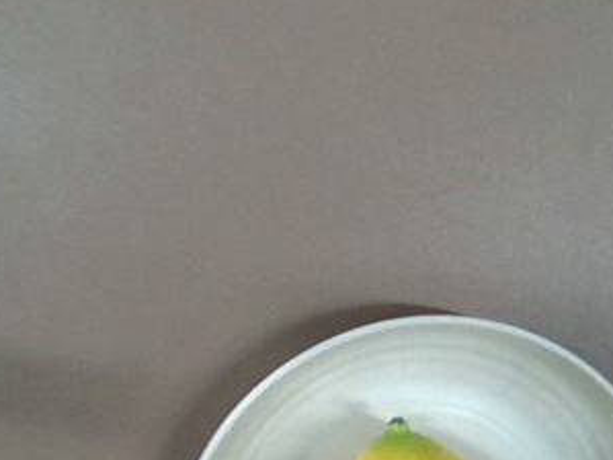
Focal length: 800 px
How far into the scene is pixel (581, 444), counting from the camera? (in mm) about 311 mm
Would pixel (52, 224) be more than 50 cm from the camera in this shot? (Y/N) N
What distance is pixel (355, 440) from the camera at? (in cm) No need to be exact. about 31 cm
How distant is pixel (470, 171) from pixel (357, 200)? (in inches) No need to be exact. about 2 in
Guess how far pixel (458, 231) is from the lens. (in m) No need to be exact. about 0.32 m
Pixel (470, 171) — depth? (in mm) about 318 mm
